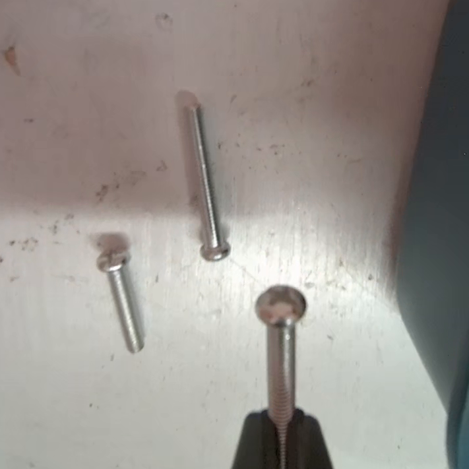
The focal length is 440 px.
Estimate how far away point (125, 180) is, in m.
0.129
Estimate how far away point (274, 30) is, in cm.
12.1
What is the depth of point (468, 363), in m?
0.083
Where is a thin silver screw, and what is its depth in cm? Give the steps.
Position in the image: (114, 258)
Opposite edges: (111, 251), (131, 352)
Size in pixels = √((131 − 111)² + (352 − 251)²) = 103 px
Actual size ≈ 3.3 cm
Distance from the camera = focal length × actual size / size in pixels = 440 × 3.3 / 103 = 14.1 cm
